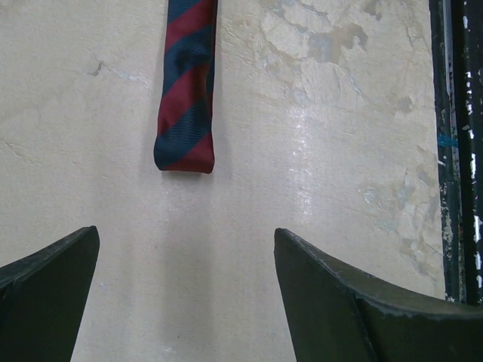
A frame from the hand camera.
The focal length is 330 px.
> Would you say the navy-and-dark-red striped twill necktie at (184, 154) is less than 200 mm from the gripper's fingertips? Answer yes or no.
yes
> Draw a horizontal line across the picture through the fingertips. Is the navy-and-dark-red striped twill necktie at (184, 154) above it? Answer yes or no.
yes
